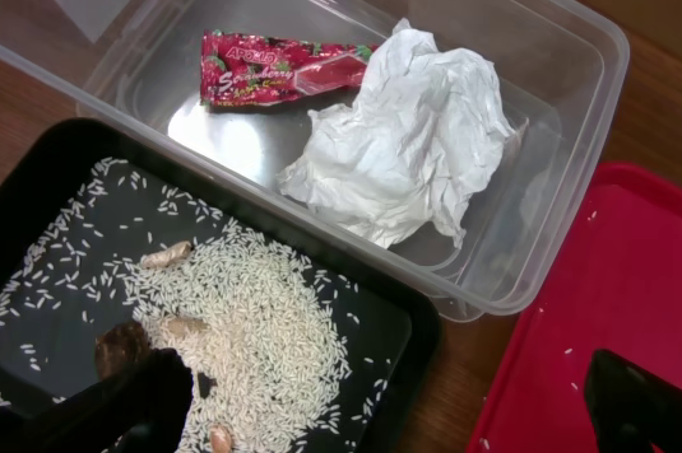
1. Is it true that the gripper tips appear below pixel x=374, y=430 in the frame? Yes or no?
No.
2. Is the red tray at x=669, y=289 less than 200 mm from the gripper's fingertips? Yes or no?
No.
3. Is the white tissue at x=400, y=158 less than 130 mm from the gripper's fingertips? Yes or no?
No.
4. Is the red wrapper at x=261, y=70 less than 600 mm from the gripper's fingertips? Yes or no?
Yes.
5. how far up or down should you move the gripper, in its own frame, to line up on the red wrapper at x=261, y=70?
Up 41 mm.
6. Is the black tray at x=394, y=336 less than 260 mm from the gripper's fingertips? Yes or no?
Yes.
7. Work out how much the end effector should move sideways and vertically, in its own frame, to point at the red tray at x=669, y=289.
Right 220 mm, down 114 mm.
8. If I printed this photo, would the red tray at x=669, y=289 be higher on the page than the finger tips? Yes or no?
Yes.
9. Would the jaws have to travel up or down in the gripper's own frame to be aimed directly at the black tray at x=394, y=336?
Down.
